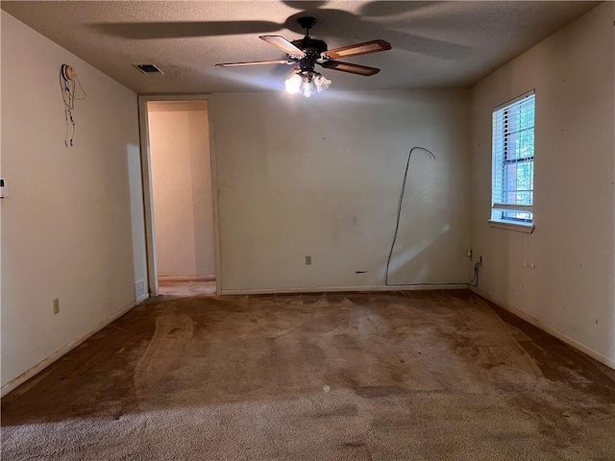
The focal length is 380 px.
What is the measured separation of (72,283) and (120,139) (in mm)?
1663

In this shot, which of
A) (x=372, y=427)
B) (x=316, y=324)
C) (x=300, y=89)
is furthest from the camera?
(x=316, y=324)

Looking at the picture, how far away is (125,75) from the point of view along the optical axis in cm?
375

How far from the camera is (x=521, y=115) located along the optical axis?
11.7ft

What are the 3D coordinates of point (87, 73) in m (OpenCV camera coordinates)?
(-1.95, -1.40, 3.38)

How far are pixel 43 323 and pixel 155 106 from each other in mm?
3063

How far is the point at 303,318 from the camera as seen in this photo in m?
3.70

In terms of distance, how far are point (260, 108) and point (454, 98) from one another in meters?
2.31

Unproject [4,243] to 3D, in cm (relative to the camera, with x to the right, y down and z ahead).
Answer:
(-188, 8, 236)

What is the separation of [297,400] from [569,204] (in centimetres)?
244

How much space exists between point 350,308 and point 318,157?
1.85m

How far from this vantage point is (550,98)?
307 centimetres

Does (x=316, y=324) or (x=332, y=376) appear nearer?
(x=332, y=376)

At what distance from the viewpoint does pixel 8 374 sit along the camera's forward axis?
236 centimetres

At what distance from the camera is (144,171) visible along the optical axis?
14.9 ft

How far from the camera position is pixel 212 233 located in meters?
5.66

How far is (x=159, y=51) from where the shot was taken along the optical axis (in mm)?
3154

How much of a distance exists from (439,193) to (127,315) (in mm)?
3784

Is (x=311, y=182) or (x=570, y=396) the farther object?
(x=311, y=182)

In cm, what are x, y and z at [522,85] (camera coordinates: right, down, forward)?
(195, -131, 345)

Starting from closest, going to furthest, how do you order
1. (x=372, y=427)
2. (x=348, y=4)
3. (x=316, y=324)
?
1. (x=372, y=427)
2. (x=348, y=4)
3. (x=316, y=324)

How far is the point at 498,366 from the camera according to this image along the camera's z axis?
256 centimetres

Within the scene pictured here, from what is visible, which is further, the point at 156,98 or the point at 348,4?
the point at 156,98
